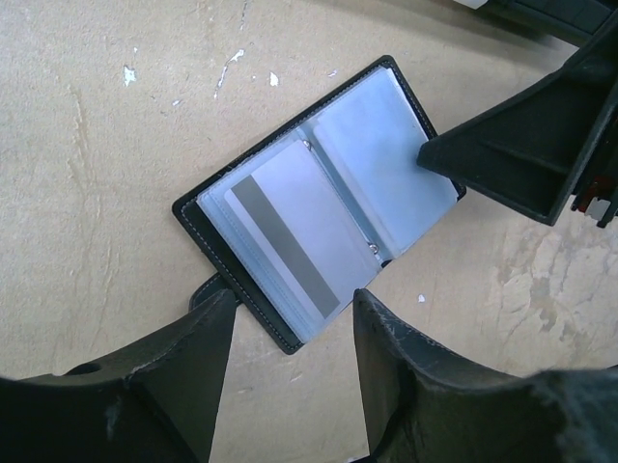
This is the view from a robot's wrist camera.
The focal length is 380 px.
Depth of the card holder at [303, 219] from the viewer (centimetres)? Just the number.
19.9
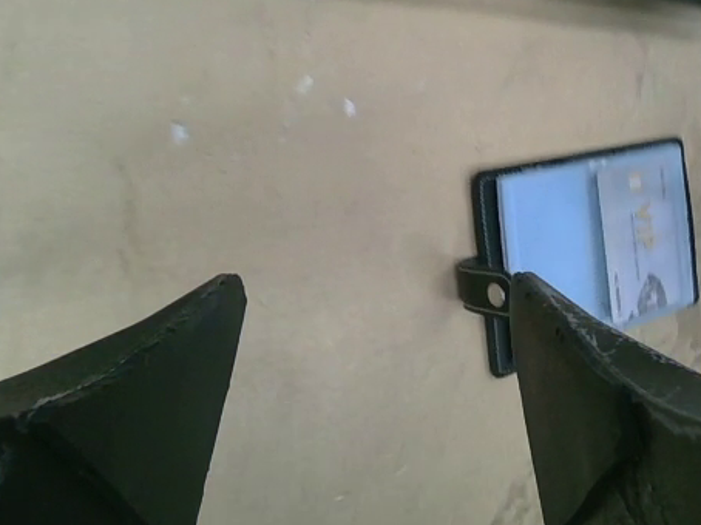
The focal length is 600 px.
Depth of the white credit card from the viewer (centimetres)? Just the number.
33.6
